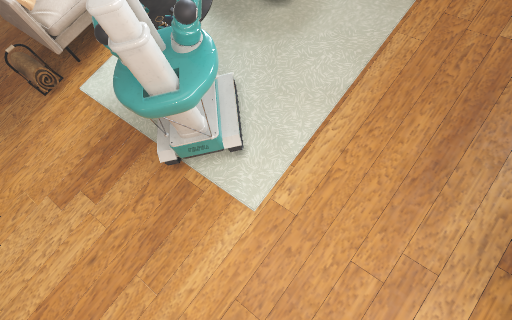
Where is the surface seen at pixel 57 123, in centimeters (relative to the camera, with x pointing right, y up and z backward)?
(-144.5, 26.6, -266.7)

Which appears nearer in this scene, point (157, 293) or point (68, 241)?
point (157, 293)

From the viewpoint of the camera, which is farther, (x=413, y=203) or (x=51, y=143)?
(x=51, y=143)

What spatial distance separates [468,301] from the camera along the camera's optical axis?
5.308 ft

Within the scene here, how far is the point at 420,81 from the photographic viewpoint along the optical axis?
2.168m

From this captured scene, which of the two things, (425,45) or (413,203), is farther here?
(425,45)

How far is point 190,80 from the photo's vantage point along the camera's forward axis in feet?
5.581

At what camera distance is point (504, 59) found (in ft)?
6.931

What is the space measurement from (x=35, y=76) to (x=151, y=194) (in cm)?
136.3

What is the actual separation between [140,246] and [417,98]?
5.919 feet

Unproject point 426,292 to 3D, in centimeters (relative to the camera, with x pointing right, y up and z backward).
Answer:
(77.7, -60.4, -166.9)

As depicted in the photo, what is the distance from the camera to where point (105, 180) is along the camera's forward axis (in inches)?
92.28

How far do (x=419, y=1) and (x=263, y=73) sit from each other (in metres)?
1.145

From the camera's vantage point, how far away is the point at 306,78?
2.351m

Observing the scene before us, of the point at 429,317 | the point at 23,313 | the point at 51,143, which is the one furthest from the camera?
the point at 51,143

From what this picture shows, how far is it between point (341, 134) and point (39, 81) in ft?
7.283

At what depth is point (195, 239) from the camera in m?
2.029

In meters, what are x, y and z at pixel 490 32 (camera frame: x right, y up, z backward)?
(1.417, 0.771, -2.214)

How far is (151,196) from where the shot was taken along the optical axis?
2.216 m

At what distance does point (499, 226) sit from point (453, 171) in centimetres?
32.8

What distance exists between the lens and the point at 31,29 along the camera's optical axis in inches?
99.72

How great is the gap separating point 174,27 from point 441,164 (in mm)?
1510

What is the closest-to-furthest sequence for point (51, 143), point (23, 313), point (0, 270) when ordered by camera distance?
point (23, 313) → point (0, 270) → point (51, 143)
